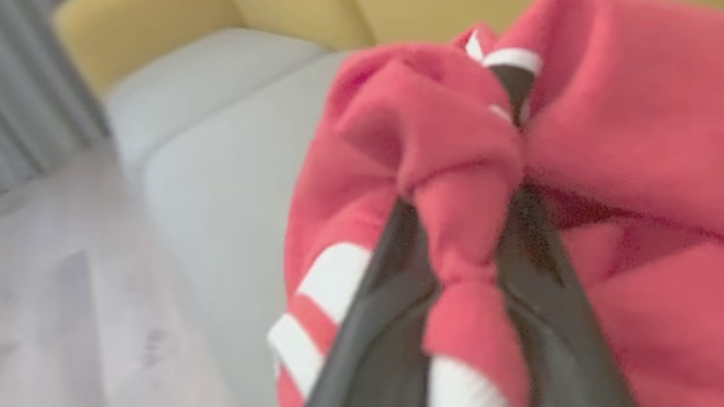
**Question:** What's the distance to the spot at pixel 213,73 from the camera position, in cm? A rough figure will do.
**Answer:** About 182 cm.

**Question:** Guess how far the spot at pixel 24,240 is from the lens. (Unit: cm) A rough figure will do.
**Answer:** About 255 cm.

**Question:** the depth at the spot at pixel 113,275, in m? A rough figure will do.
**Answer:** About 1.94 m.

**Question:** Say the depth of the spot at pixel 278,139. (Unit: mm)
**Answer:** About 1125 mm.

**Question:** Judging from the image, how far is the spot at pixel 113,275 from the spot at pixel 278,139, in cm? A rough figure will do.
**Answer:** About 101 cm.

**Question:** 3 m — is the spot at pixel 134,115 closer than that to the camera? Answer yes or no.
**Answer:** Yes.

